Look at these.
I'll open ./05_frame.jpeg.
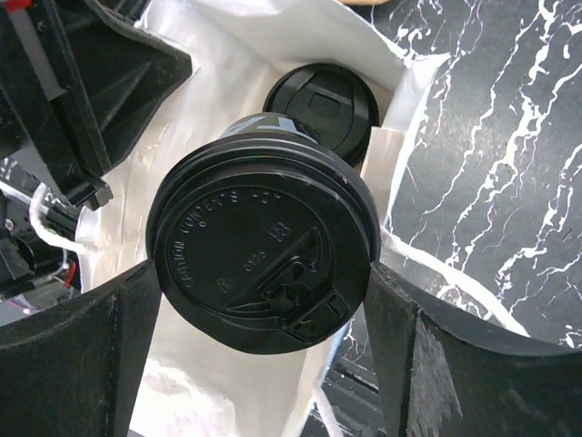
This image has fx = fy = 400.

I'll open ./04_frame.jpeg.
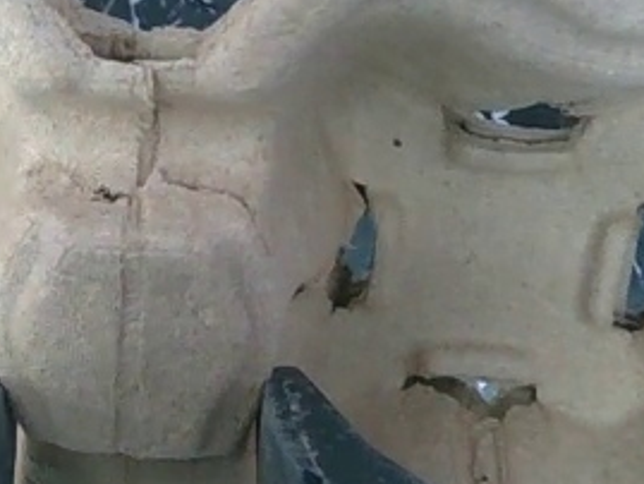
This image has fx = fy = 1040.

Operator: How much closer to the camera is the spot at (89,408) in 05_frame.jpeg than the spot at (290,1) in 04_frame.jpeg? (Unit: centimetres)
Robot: 3
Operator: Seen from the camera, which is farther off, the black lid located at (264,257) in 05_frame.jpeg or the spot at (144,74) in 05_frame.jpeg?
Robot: spot at (144,74) in 05_frame.jpeg
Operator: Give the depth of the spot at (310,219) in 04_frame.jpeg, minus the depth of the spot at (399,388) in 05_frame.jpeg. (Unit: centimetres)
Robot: 5
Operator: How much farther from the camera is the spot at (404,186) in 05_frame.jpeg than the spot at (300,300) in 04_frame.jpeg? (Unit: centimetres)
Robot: 26
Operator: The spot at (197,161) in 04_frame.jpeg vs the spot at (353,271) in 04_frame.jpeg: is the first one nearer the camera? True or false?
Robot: true
